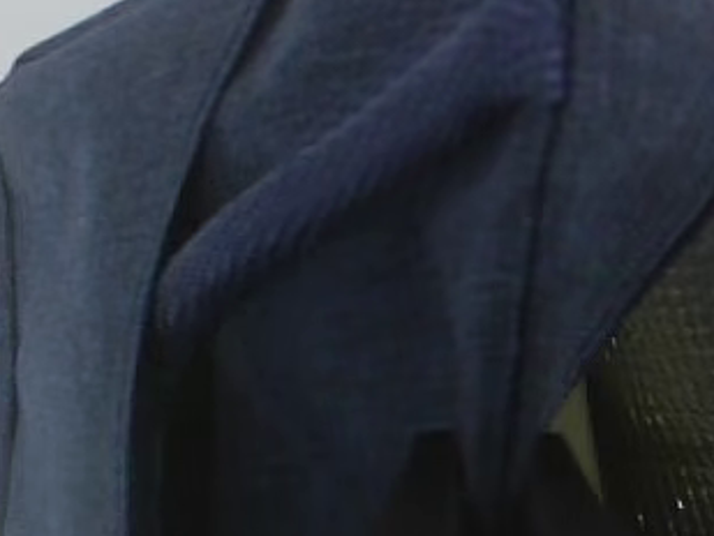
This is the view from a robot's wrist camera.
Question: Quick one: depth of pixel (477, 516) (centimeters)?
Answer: 10 centimeters.

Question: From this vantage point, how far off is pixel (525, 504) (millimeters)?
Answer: Roughly 100 millimeters from the viewpoint.

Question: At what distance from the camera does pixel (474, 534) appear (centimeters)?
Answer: The depth is 10 centimeters.

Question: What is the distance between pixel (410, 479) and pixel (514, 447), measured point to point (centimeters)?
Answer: Roughly 1 centimeter in a straight line.

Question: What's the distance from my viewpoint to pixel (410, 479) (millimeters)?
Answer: Around 107 millimeters.

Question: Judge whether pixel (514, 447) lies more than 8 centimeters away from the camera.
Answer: yes

